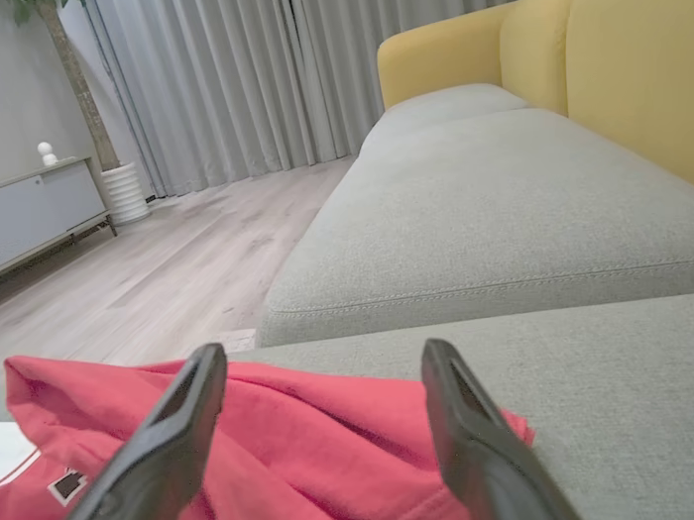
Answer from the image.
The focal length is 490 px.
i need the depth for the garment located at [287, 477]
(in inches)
About 7.8 in

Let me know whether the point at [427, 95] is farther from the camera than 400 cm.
No

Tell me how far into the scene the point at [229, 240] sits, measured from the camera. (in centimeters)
About 223.1 cm

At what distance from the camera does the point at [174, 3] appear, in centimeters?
About 346.2 cm

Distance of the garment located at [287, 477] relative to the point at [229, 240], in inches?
About 82.9 in

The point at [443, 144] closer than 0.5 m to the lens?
No

